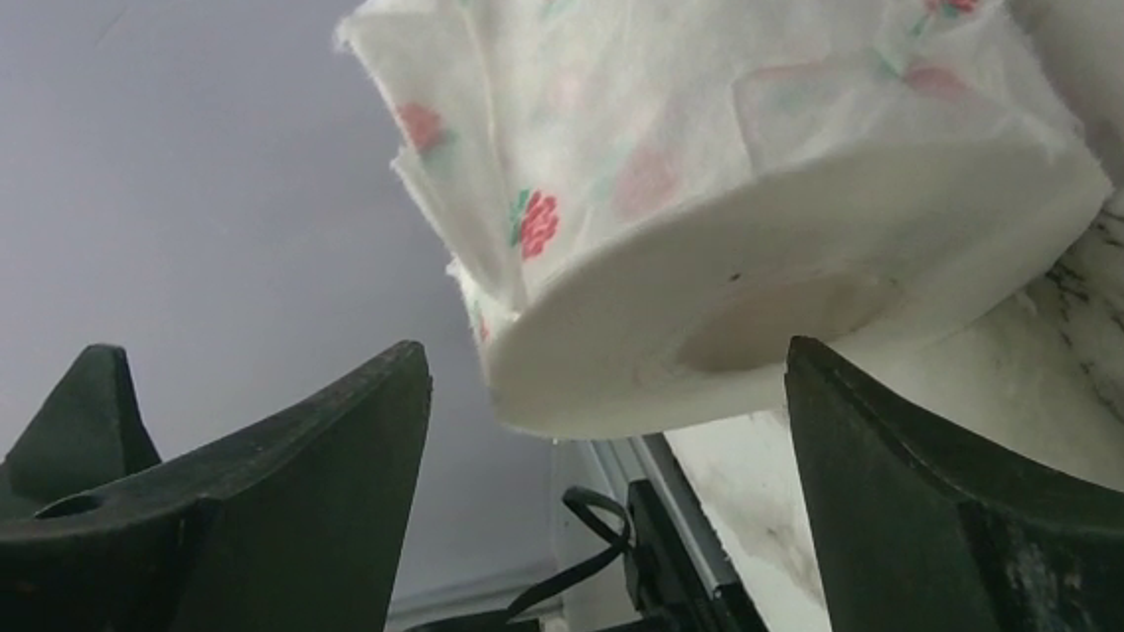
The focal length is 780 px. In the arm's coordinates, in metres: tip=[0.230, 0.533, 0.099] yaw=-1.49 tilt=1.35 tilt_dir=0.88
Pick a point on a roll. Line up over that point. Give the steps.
Roll: at (718, 103)
Spot straight below the gripper: (902, 333)
Offset right in the picture: about 0.048 m, after correcting for the viewing angle (in raw pixels, the point is left of the landing spot)
Offset up in the picture: about 0.044 m
Picture right, in the arm's axes = (cos(yaw), sin(yaw)) = (cos(-1.49), sin(-1.49)) = (0.081, -0.997)
Picture up, in the arm's axes = (-sin(yaw), cos(yaw)) = (0.997, 0.081)
Move = offset right * picture right + offset up * picture up = 0.048 * (0.081, -0.997) + 0.044 * (0.997, 0.081) = (0.048, -0.044) m
New position = tip + move = (0.230, 0.533) + (0.048, -0.044) = (0.278, 0.489) m
Distance to move = sqrt(0.048^2 + (-0.044)^2) = 0.065 m
Lined up to begin with (within 0.02 m)? 0.065 >= 0.02, so no
